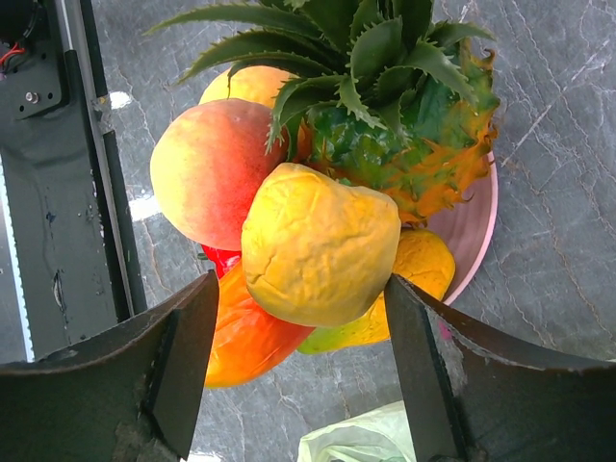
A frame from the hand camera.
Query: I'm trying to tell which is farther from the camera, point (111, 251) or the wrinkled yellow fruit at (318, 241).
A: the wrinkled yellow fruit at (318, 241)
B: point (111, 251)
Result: B
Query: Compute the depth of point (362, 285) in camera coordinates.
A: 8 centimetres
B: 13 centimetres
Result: B
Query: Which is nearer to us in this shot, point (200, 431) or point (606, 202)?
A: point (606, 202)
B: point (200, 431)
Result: A
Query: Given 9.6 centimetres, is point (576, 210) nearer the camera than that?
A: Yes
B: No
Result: B
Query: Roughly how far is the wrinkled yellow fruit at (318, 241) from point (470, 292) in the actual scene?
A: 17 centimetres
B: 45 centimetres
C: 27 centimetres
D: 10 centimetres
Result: A
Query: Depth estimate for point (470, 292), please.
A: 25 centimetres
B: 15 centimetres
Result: A
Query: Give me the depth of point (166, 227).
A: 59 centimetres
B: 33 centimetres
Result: B
